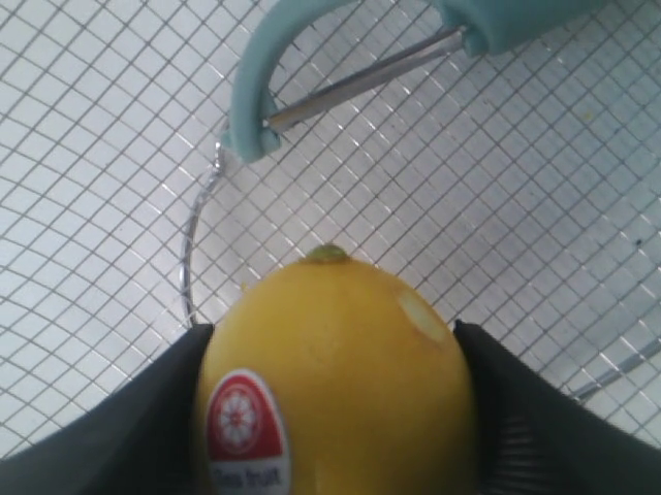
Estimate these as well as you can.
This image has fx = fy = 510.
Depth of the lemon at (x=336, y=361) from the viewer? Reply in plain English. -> Judging by eye, the lemon at (x=336, y=361) is 89 mm from the camera.
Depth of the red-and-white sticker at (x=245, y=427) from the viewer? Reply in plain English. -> Judging by eye, the red-and-white sticker at (x=245, y=427) is 88 mm from the camera.
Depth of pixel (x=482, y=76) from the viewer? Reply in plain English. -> Judging by eye, pixel (x=482, y=76) is 137 mm from the camera.
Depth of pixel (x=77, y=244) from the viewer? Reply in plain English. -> Judging by eye, pixel (x=77, y=244) is 164 mm from the camera.
